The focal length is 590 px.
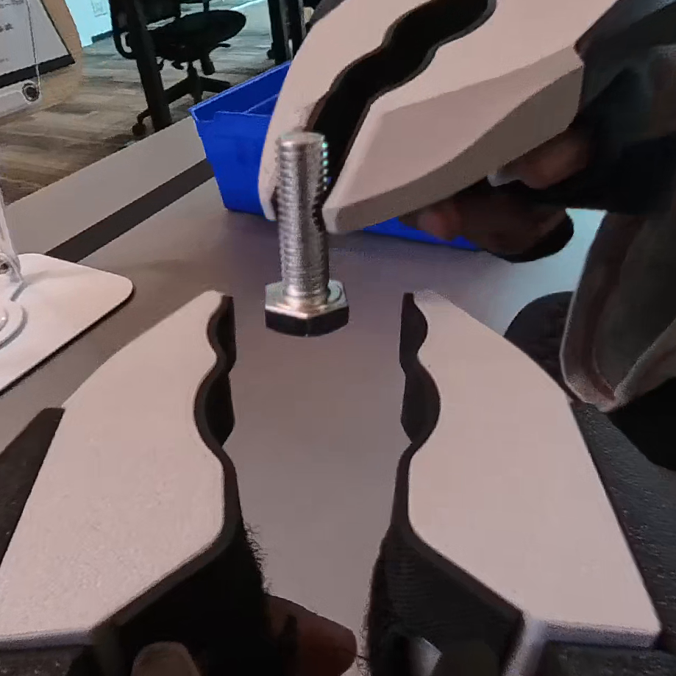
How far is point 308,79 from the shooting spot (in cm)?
12.4

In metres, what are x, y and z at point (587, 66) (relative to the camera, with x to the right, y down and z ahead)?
(0.046, -0.051, 0.113)

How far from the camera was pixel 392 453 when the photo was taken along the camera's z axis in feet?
1.077

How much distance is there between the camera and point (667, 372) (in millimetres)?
272

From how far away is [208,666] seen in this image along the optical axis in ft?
0.753

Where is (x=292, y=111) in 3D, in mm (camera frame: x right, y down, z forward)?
(-10, -45, 118)

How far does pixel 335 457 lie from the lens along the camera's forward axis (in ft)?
1.077

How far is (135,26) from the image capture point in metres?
2.436

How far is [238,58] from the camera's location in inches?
164.10

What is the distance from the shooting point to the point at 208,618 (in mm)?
72

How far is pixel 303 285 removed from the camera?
109mm
